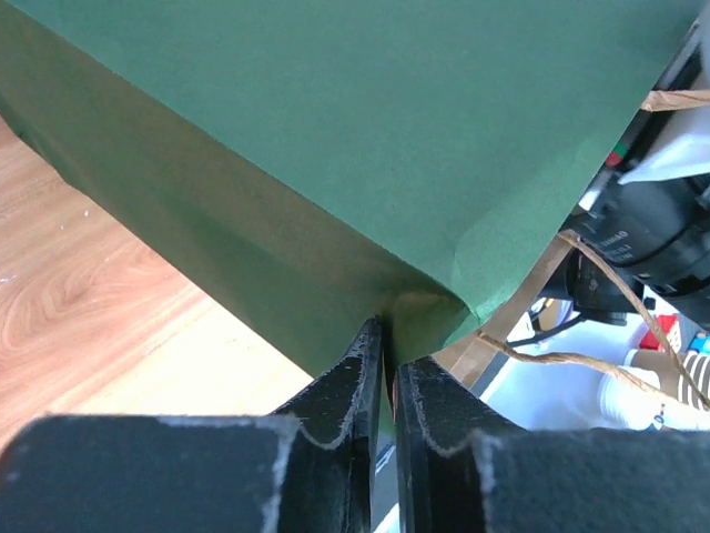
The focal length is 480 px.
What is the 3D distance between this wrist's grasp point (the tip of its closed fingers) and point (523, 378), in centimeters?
49.5

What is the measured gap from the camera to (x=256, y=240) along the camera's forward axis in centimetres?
14.2

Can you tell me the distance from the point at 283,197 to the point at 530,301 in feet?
1.63

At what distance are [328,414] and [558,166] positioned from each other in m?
0.08

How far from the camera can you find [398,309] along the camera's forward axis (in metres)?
0.12

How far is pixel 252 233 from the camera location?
141 millimetres

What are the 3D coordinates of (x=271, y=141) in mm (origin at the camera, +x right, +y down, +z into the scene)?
(-20, -30, 117)

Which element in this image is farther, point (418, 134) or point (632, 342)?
point (632, 342)

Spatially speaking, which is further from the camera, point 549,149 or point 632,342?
point 632,342

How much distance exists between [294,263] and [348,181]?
0.115 feet

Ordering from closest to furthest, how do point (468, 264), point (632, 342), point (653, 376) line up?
point (468, 264)
point (653, 376)
point (632, 342)

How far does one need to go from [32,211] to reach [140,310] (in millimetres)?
81

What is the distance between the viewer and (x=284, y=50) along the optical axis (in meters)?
0.13

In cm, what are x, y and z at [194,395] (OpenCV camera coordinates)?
(-11.0, 8.9, 33.9)

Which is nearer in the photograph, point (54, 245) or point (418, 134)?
point (418, 134)

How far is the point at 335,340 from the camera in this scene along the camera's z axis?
0.517 feet

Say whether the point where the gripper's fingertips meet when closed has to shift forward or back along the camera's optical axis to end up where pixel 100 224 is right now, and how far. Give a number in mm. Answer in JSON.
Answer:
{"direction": "forward", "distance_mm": 149}

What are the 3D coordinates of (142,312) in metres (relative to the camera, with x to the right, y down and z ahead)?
(-0.135, 0.029, 0.316)

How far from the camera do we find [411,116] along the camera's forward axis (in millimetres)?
117

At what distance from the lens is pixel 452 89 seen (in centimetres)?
12.0

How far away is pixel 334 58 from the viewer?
124mm

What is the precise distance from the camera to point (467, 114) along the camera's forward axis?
0.384 feet

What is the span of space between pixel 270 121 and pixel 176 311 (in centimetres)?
24.0

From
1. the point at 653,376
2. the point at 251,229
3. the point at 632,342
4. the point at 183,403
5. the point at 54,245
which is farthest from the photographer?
the point at 632,342

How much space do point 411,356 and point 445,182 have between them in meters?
0.04

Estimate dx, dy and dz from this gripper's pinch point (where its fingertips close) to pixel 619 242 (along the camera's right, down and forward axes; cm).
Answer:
(9.3, -2.8, 3.0)

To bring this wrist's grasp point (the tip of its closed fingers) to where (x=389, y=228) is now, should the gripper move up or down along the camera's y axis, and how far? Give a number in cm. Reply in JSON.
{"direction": "up", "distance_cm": 2.7}
